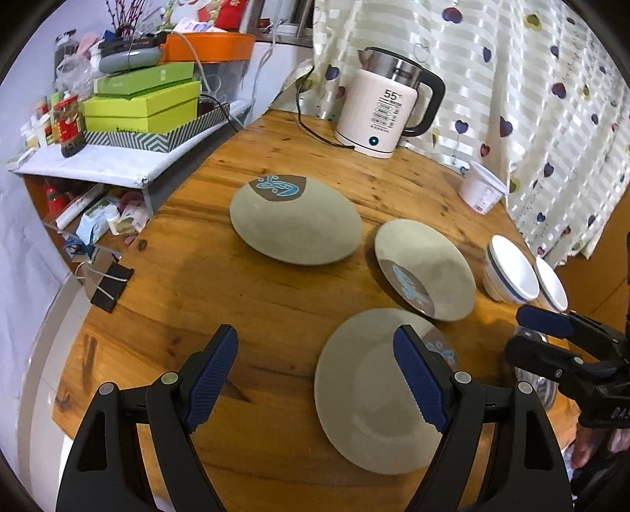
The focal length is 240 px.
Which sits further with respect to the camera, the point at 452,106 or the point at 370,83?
the point at 452,106

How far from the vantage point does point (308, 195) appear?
0.986 ft

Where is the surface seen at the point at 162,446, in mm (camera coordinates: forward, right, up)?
(41, -40, -48)

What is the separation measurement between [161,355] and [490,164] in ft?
3.02

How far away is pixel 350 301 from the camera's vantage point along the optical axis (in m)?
0.23

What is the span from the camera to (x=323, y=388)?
0.527 ft

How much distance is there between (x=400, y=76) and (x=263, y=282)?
46.3cm

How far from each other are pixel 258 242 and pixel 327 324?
101 mm

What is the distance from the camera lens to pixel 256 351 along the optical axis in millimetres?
178

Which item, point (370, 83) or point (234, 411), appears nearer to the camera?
point (234, 411)

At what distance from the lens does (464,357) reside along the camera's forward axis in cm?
21.5

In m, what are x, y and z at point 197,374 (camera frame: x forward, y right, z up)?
(0.073, -0.041, -0.039)

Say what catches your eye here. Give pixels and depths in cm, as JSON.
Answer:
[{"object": "electric kettle", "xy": [388, 104], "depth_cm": 38.5}, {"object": "white tub", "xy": [482, 187], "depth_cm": 41.5}, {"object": "round wooden table", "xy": [221, 284], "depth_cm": 20.7}, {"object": "larger bowl", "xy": [512, 268], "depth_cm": 28.5}]

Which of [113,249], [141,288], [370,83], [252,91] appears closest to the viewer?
[141,288]

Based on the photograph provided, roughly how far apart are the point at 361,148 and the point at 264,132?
207 mm

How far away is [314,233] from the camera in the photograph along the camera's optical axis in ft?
0.87

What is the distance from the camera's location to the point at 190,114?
37.7cm

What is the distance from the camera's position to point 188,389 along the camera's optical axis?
0.07m
